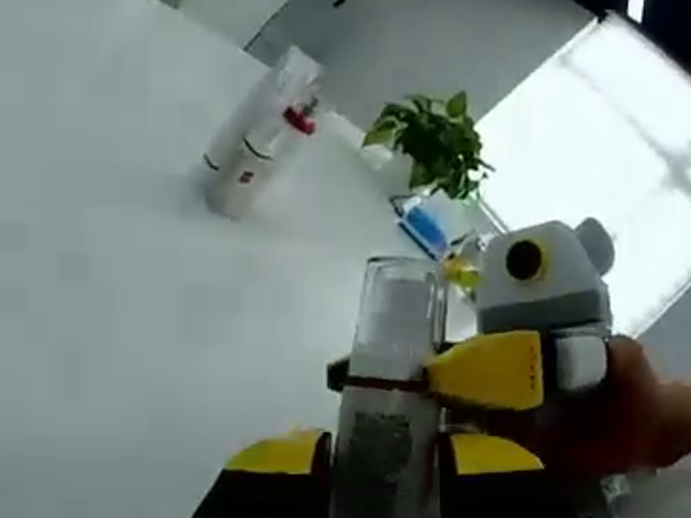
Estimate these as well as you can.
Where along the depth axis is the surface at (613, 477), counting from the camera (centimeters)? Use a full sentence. Looking through the camera, the surface at (613, 477) is about 17 cm away.
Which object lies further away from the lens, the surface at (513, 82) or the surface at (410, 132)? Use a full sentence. Between the surface at (513, 82) and the surface at (410, 132), the greater distance from the camera belongs to the surface at (513, 82).
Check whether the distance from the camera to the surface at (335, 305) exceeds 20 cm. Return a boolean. True
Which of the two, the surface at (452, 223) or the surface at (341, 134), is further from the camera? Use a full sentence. Comparing the surface at (341, 134) and the surface at (452, 223), the more distant object is the surface at (341, 134).
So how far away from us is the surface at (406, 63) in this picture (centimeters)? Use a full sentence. The z-distance from the camera to the surface at (406, 63) is 286 cm.
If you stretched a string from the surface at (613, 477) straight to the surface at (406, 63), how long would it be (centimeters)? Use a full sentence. A straight line from the surface at (613, 477) to the surface at (406, 63) would be 317 cm long.
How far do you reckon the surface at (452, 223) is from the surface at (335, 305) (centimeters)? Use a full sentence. The Euclidean distance from the surface at (452, 223) to the surface at (335, 305) measures 62 cm.
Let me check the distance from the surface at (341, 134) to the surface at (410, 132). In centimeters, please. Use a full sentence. The 3D distance between the surface at (341, 134) and the surface at (410, 132) comes to 31 cm.
